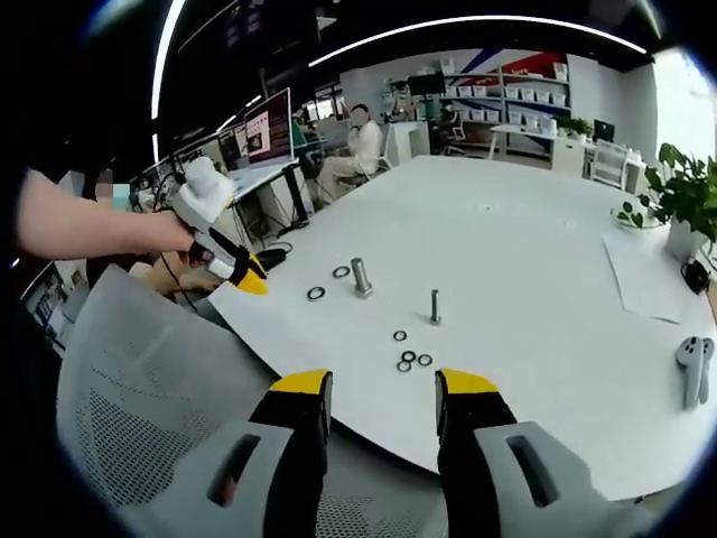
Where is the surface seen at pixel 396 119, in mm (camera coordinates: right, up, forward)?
(503, 3228, 4358)

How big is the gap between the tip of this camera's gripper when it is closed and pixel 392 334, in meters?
0.198

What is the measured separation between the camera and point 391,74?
405.9cm

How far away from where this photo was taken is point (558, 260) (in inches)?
14.13

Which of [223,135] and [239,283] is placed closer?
[239,283]

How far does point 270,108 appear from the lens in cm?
61.6

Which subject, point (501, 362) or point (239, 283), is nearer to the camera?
point (501, 362)

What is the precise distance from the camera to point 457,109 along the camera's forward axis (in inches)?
178.22

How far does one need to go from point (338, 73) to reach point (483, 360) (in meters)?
6.131

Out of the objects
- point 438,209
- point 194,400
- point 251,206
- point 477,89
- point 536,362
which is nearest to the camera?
point 194,400

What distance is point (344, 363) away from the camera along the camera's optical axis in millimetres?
295

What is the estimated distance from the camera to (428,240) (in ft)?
1.605

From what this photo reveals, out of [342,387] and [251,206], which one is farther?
[251,206]

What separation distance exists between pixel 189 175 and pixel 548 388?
19.08 inches

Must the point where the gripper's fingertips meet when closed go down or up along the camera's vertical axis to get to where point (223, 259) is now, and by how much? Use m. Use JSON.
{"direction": "up", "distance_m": 0.067}

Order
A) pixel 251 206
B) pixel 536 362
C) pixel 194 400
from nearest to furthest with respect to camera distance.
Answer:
pixel 194 400 → pixel 536 362 → pixel 251 206

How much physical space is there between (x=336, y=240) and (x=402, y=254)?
18.0cm

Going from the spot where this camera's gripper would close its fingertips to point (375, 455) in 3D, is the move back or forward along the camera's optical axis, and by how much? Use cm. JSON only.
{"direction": "forward", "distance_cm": 6.8}

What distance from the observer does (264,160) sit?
73.9cm

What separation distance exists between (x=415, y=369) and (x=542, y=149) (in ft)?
18.147

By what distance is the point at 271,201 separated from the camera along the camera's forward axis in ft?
7.014

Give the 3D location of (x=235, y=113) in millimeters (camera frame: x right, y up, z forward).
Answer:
(-3223, 3643, 3954)

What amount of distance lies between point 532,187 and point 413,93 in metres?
4.277

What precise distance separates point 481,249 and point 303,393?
434 millimetres

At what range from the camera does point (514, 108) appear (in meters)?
3.759

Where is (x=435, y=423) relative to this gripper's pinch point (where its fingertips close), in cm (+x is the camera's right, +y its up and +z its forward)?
(5.7, -11.3, 8.3)

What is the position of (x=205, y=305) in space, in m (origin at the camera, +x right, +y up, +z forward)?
(-0.436, -0.096, 0.497)
